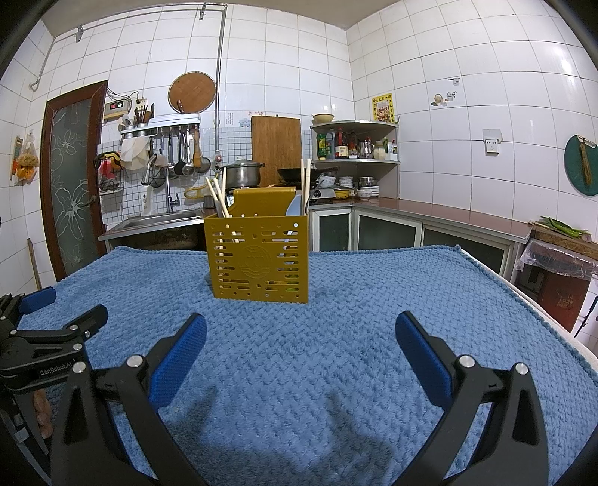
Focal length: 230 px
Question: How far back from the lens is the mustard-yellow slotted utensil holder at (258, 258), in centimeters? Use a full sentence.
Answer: Looking through the camera, the mustard-yellow slotted utensil holder at (258, 258) is about 32 cm away.

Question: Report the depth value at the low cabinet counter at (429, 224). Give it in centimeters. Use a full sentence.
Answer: The picture puts the low cabinet counter at (429, 224) at a depth of 99 cm.

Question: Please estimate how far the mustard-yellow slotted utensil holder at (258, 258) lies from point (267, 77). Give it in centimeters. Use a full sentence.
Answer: A string stretched from the mustard-yellow slotted utensil holder at (258, 258) to point (267, 77) would measure 188 cm.

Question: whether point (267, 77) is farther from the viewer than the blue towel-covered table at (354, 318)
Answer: yep

